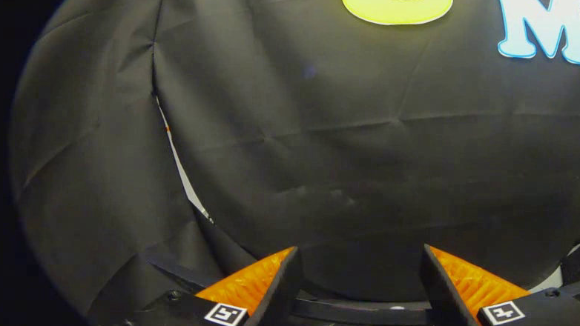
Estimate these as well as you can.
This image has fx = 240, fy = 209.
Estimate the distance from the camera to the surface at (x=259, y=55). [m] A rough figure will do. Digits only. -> 0.52
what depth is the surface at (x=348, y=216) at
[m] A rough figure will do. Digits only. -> 0.66
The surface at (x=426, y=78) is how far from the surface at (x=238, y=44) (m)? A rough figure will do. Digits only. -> 0.45
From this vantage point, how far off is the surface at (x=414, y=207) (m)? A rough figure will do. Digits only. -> 0.60
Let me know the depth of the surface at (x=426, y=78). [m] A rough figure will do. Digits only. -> 0.46
